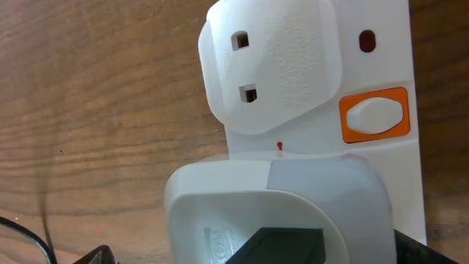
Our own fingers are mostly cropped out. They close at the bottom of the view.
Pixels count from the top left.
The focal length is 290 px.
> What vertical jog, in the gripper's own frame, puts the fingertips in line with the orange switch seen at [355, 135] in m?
0.039 up
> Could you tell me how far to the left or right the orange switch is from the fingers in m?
0.040 to the right
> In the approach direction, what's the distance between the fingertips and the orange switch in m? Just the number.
0.017
